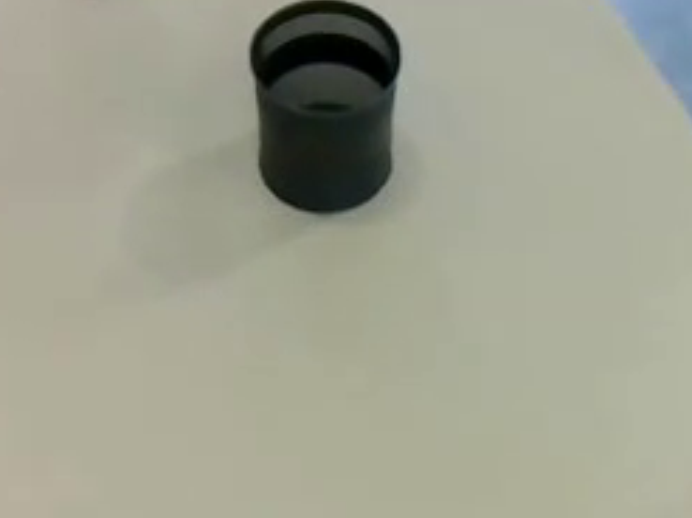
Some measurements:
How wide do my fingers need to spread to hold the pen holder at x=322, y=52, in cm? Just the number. 7.0
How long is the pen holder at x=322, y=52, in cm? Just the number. 12.3
